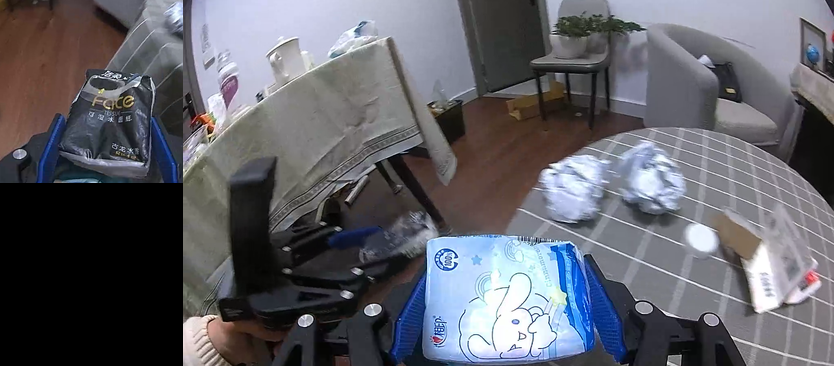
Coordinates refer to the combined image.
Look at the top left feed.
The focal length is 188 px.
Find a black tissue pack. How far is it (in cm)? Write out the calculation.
Location: (109, 116)
Endpoints: (68, 116), (150, 129)
Apparent size = √((150 - 68)² + (129 - 116)²) = 83 px
True size ≈ 5.1 cm
Depth = focal length · true size / apparent size = 188 · 5.1 / 83 = 11.6 cm
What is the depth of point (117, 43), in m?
1.130
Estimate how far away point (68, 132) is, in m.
0.105
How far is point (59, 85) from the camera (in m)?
0.842
